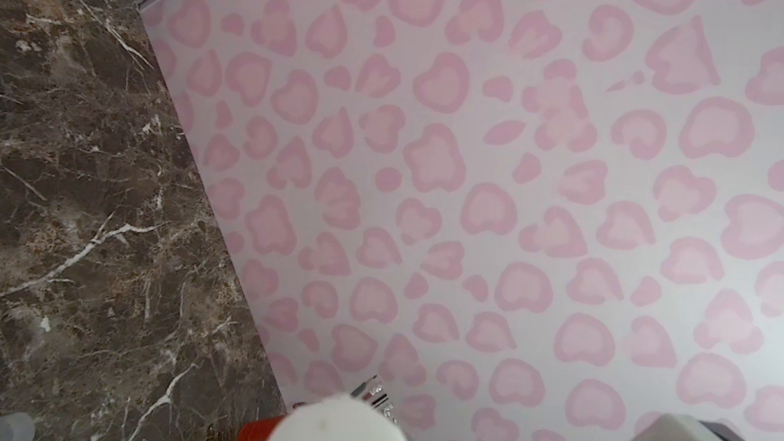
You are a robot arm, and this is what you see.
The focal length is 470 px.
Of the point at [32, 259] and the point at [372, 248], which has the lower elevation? It's the point at [32, 259].
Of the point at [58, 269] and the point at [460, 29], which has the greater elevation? The point at [460, 29] is higher.
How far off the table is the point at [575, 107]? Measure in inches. Its height is 19.0 inches.
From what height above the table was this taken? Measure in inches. The camera is at 14.7 inches.
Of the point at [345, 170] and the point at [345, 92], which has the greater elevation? It's the point at [345, 92].
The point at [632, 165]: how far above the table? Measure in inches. Its height is 20.6 inches.
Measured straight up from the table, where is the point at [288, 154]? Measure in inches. It's 4.3 inches up.
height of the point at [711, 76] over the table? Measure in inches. Its height is 24.5 inches.
